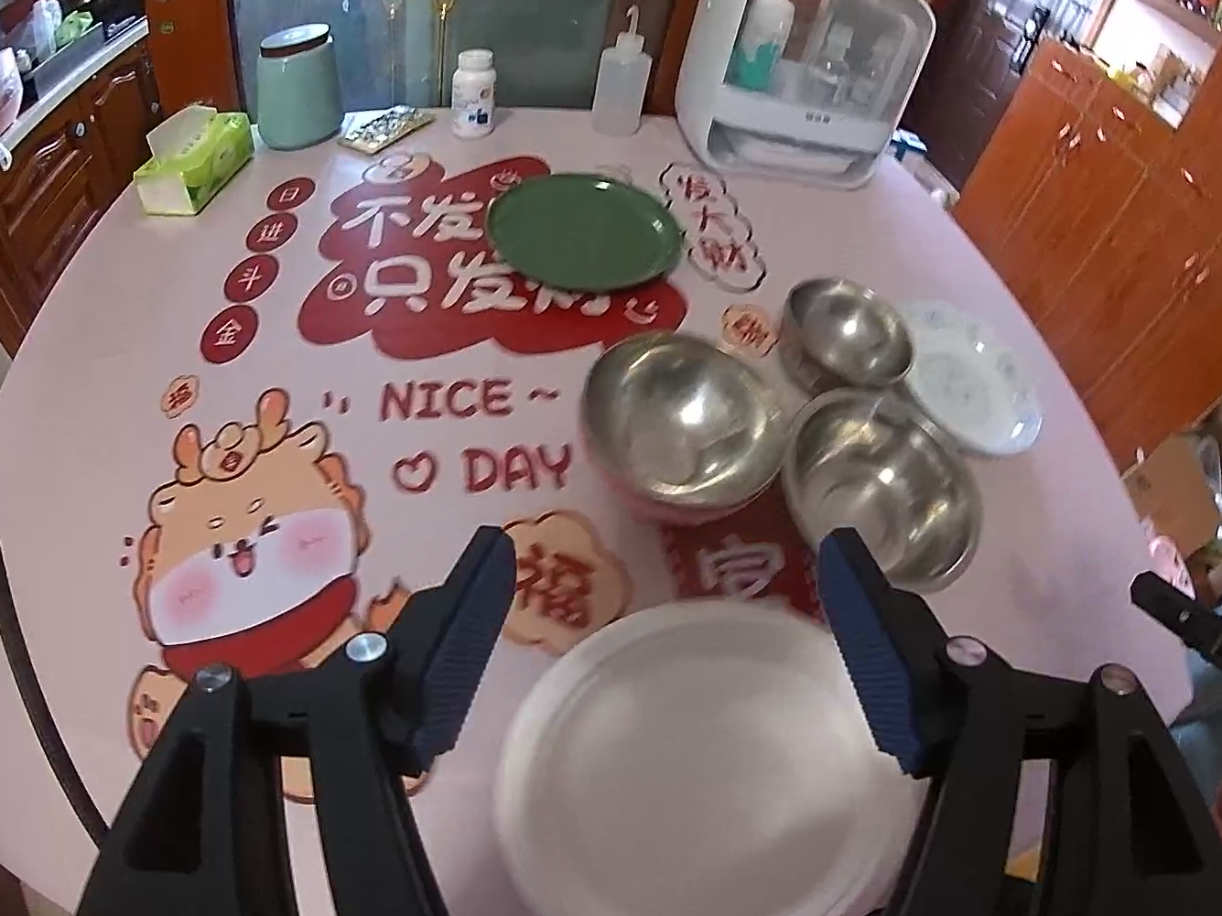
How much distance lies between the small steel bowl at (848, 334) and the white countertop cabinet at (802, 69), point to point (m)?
0.350 metres
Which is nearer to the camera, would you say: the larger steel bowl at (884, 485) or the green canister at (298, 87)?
the larger steel bowl
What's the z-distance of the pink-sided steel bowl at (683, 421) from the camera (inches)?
13.8 inches
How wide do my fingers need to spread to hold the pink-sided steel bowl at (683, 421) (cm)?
12.0 centimetres
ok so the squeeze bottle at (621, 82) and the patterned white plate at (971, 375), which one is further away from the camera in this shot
the squeeze bottle
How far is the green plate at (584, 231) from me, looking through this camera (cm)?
50.1 centimetres
